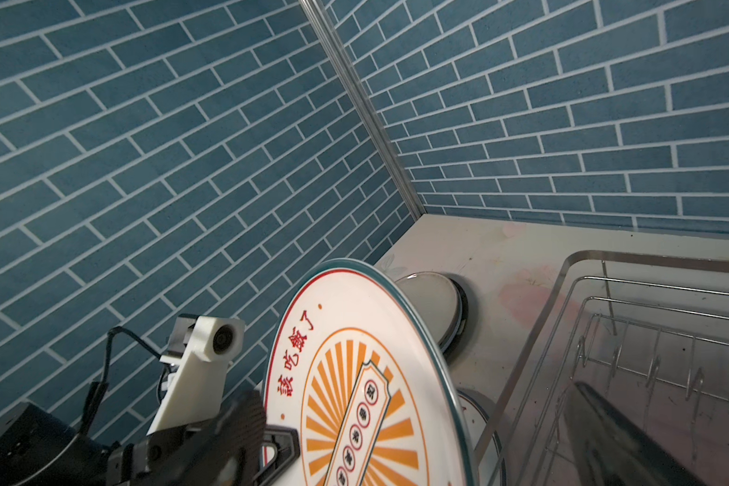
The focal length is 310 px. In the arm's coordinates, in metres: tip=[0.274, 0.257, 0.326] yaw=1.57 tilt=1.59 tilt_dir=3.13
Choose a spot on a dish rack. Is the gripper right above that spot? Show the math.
Dish rack: at (690, 339)
Going straight down, the gripper lands at: (463, 484)
Error right in the picture ≈ 0.217 m
Error up in the picture ≈ 0.208 m
Picture right, in the arm's axes = (cos(yaw), sin(yaw)) = (cos(1.57), sin(1.57)) = (0.001, 1.000)
Picture up, in the arm's axes = (-sin(yaw), cos(yaw)) = (-1.000, 0.001)
Move = error right × picture right + error up × picture up = 0.217 × (0.001, 1.000) + 0.208 × (-1.000, 0.001) = (-0.208, 0.217) m
New position = tip + move = (0.274, 0.257) + (-0.208, 0.217) = (0.066, 0.474) m
Distance to move = √((-0.208)² + 0.217²) = 0.301 m
Lined up (within 0.02 m)? 0.301 ≥ 0.02, so no
